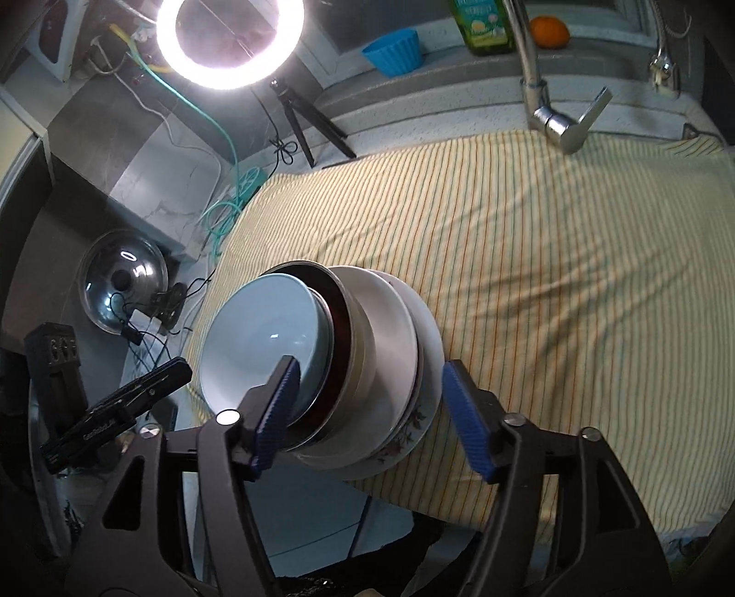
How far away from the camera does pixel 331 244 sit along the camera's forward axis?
14.18 inches

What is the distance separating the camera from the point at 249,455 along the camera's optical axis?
0.209 ft

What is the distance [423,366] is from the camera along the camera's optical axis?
21.5cm

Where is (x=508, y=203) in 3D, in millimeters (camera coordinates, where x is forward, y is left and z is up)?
(261, -145, 92)

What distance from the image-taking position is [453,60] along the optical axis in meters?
0.35

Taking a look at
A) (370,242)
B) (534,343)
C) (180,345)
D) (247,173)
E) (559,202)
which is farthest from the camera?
(247,173)

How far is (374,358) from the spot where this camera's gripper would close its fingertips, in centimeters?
5.9

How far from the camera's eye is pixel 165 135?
1.743 ft

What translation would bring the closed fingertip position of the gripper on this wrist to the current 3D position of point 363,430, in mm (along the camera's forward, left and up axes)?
(56, 6, -64)

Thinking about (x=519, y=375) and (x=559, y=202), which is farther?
(x=559, y=202)

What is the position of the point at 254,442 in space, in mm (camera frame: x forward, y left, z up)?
(68, 33, -43)

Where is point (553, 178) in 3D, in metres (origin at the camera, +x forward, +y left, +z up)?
(0.243, -0.200, 0.122)

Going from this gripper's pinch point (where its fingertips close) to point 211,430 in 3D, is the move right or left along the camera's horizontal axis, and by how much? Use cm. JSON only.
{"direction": "left", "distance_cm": 4.7}

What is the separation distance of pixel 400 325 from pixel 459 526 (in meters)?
0.19

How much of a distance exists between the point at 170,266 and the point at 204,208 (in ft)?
0.74

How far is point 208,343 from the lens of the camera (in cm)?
19.4

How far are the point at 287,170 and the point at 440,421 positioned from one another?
0.62 meters

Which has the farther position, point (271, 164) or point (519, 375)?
point (271, 164)

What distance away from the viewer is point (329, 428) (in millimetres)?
156

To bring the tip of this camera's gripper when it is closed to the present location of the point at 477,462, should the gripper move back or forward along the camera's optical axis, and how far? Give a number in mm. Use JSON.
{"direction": "back", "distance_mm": 60}

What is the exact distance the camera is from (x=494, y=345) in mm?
220

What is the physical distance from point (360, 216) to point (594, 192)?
0.28m

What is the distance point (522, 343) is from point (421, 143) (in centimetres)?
36.3

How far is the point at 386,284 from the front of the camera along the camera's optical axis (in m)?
0.23

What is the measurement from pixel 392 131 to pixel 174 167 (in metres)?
0.59

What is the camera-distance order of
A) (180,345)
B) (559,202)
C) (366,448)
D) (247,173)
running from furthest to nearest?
(247,173), (180,345), (559,202), (366,448)

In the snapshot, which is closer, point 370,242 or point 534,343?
point 534,343
